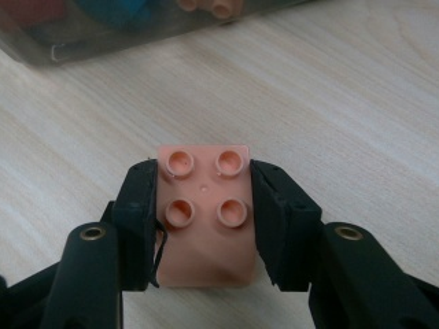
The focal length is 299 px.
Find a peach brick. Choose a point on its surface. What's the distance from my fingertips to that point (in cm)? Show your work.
Where the fingertips would meet: at (201, 187), depth ~ 11.2 cm
Peach brick: at (203, 211), depth ~ 9.1 cm
Ahead = object depth - fingertip depth = 9.1 - 11.2 = -2.1 cm
Right of the fingertips ~ -0.1 cm
Down from the fingertips ~ 0.6 cm
Total distance = sqrt(ahead**2 + right**2 + down**2) = sqrt((-2.1)**2 + (-0.1)**2 + 0.6**2) = 2.2 cm
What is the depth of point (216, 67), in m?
0.138
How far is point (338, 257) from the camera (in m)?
0.060
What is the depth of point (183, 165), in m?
0.098
